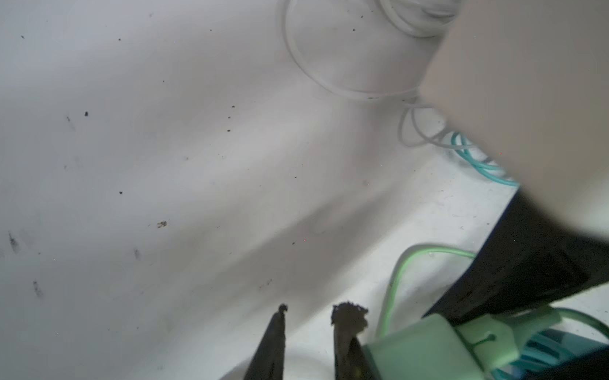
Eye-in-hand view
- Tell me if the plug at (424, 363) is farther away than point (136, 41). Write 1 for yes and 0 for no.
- 0
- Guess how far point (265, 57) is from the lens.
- ~22.4 centimeters
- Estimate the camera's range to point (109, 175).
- ~19.0 centimeters
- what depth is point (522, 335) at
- ~9.0 centimeters
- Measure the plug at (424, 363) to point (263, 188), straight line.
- ~14.2 centimeters
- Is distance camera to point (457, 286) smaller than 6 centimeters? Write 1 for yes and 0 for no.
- 0
